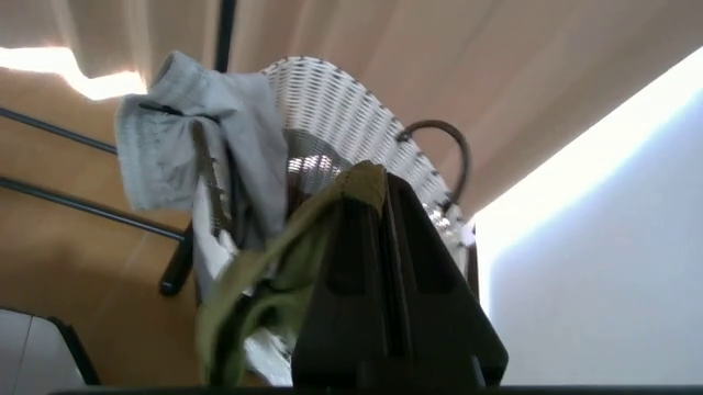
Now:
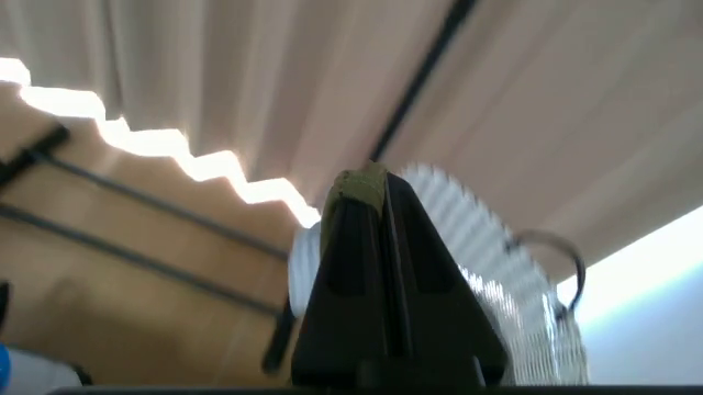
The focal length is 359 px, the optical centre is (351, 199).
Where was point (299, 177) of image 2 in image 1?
hidden
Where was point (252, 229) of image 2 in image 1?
hidden
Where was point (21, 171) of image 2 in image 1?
out of view
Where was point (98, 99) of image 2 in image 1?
out of view
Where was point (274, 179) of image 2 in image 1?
hidden
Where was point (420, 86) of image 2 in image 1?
out of view
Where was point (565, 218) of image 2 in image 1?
[499, 135]
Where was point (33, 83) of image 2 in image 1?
out of view
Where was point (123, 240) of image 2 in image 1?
out of view
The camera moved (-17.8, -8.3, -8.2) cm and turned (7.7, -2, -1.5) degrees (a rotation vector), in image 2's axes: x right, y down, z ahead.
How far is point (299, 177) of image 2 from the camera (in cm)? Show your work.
Match in image 1: hidden, so can't triangulate
Depth by eye ≈ 101.6 cm
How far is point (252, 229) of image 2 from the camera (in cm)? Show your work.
Match in image 1: hidden, so can't triangulate
Depth by eye ≈ 87.7 cm
